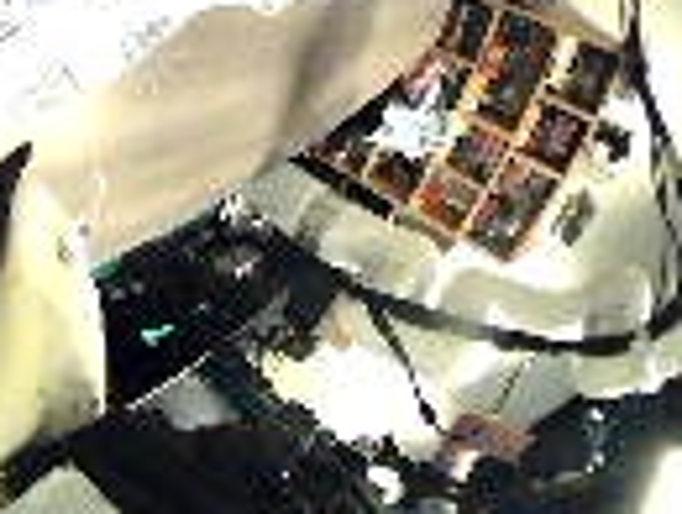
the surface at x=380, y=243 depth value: 59.6 cm
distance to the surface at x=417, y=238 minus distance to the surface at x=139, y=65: 40.4 cm
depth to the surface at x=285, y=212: 60.8 cm
